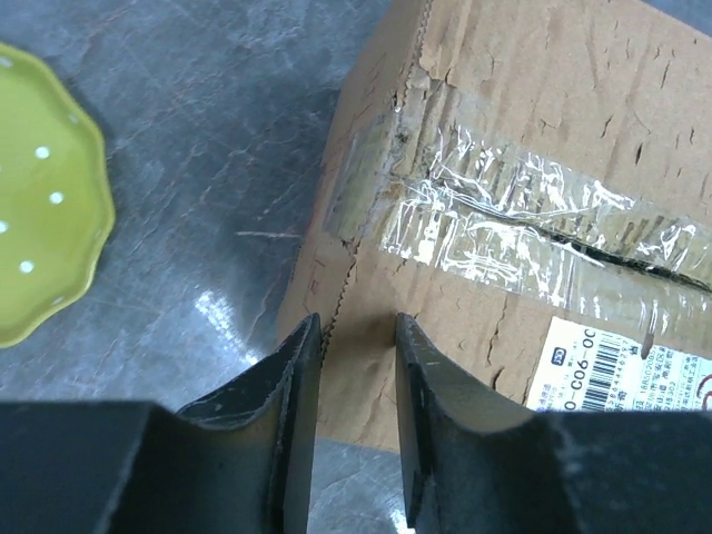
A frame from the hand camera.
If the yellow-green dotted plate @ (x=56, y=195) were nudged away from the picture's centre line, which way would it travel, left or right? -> Left
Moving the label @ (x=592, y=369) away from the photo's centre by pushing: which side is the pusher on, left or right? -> Left
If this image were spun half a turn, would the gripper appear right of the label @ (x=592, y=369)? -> Yes
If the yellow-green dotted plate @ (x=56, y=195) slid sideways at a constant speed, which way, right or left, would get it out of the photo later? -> Right
